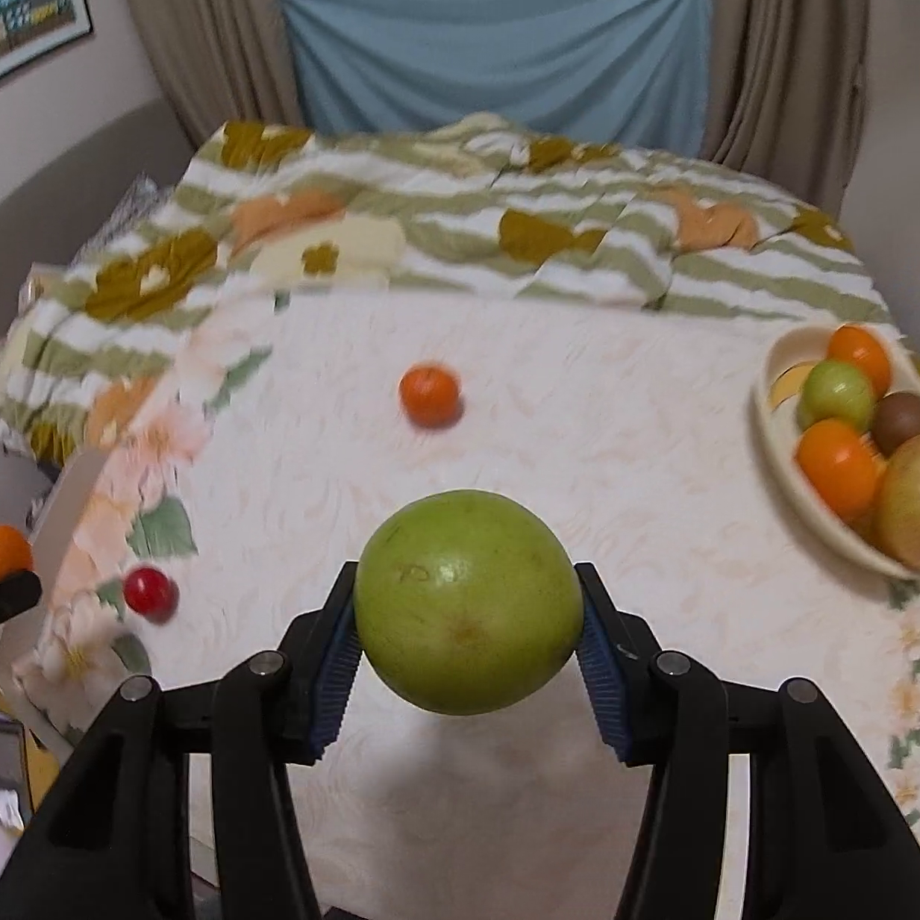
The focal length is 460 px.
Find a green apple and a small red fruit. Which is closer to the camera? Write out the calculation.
Green apple: at (466, 591), depth ~ 8.4 cm
Small red fruit: at (151, 595), depth ~ 20.7 cm
Depths: 8.4 < 20.7
Closer to the camera: green apple
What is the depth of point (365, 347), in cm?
32.2
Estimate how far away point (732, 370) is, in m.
0.28
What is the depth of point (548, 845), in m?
0.14
